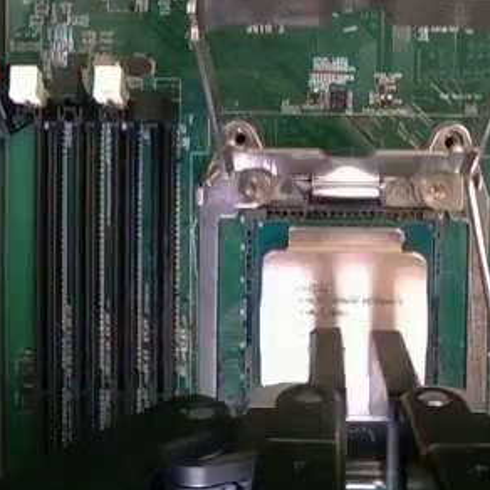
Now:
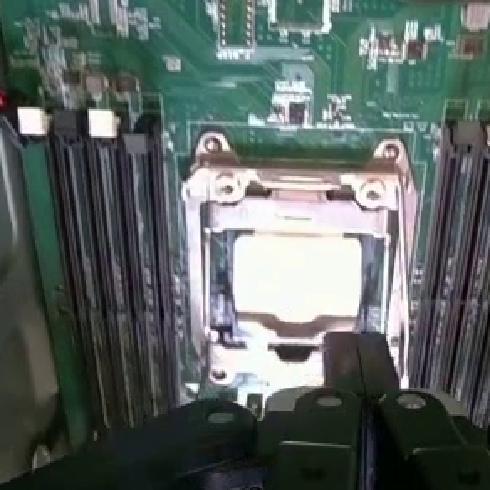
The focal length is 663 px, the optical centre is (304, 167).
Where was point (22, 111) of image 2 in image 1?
[16, 71]
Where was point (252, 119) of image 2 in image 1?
[285, 106]
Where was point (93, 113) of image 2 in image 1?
[100, 69]
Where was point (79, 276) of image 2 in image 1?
[56, 327]
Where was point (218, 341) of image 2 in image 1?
hidden
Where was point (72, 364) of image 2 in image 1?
hidden
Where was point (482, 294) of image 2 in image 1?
out of view
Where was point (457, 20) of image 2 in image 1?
out of view
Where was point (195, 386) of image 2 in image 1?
out of view
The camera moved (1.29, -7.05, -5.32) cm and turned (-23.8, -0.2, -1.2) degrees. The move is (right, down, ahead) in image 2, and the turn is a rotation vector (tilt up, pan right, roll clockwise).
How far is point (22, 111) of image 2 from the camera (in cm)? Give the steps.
Same point in image 1: (16, 71)
Lens distortion: small
Corrected for the turn = (16, 71) rotated by (23.8, 0.2, 1.2) degrees = (-24, -255)
Shift in y = -255 - 111 = -366 px
Pixels from centre = -255 - 167 = -422 px
Depth = (focal length * move down - pixels from centre * move ahead) / shift = (663 * (-7.05) - (-422) * (-5.32)) / (-366) = (-4674.15 - 2245.04) / (-366) = -6919.19 / (-366) = 18.9 cm
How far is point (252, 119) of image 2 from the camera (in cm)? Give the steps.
Same point in image 1: (285, 106)
Lens distortion: small
Corrected for the turn = (285, 106) rotated by (23.8, 0.2, 1.2) degrees = (290, -202)
Shift in y = -202 - 119 = -321 px
Pixels from centre = -202 - 167 = -369 px
Depth = (focal length * move down - pixels from centre * move ahead) / shift = (663 * (-7.05) - (-369) * (-5.32)) / (-321) = (-4674.15 - 1963.08) / (-321) = -6637.23 / (-321) = 20.7 cm
